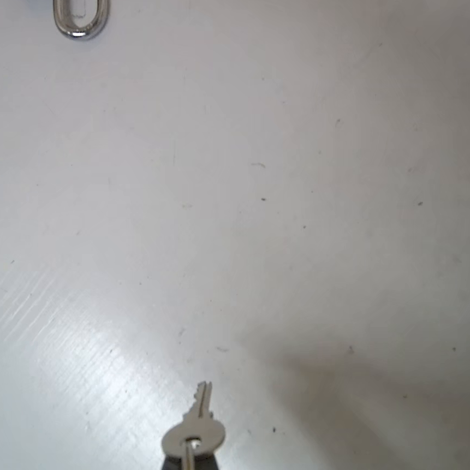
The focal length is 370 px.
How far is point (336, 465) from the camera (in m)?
0.137
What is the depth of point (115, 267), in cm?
16.5
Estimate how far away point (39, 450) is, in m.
0.165
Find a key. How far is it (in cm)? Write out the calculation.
Position in the image: (201, 432)
Opposite edges: (184, 416), (222, 442)
Span in the image = sqrt((222 - 184)^2 + (442 - 416)^2) = 46 px
Physical span: about 1.1 cm
Depth = focal length * physical span / span in the image = 370 * 1.1 / 46 = 8.8 cm
